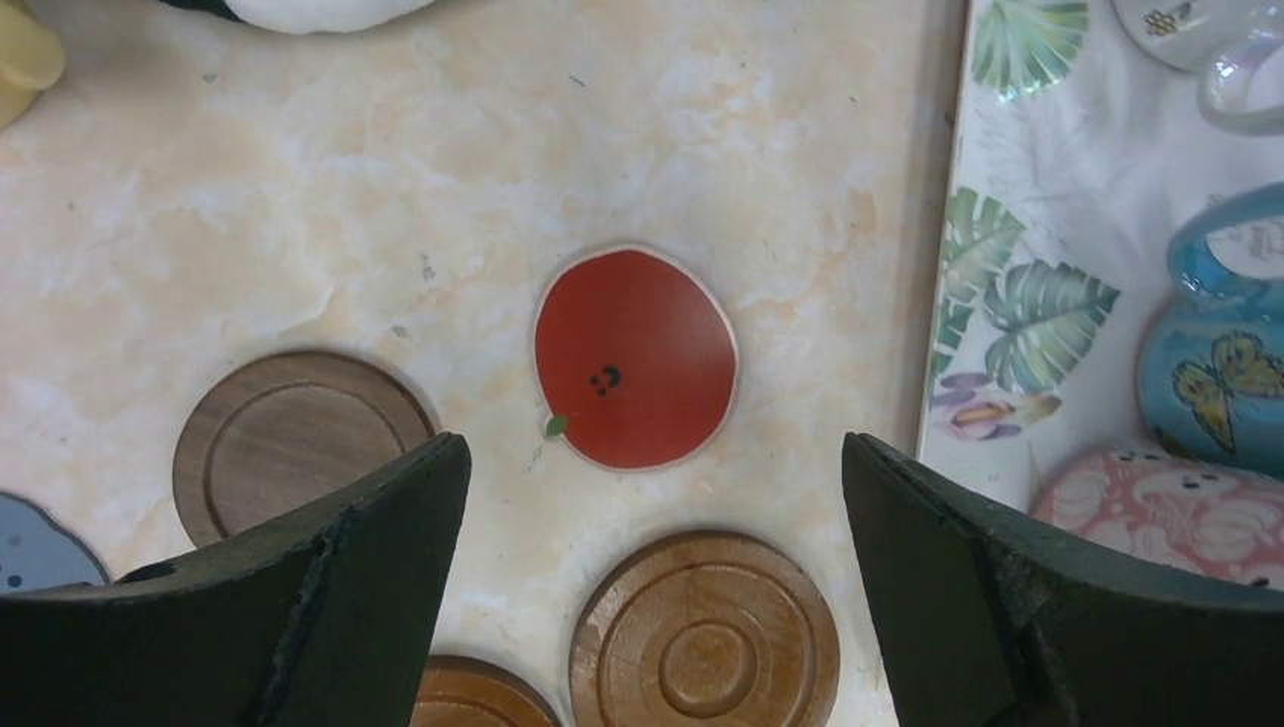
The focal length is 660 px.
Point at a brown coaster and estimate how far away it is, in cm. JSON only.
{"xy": [309, 417], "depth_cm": 23.2}
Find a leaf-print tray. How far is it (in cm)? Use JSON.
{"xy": [1093, 162], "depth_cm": 28.1}
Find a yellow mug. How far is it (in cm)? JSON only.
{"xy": [34, 59], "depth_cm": 20.1}
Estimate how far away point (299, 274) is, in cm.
23.5
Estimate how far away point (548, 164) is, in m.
0.248
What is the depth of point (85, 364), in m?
0.224
